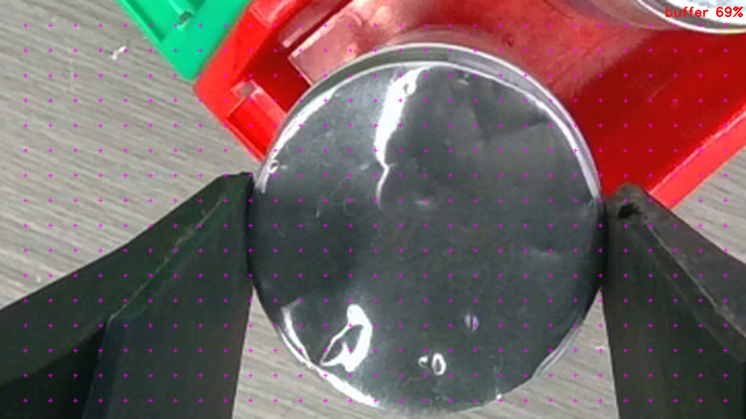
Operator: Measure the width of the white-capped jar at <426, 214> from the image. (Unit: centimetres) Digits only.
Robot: 5.7
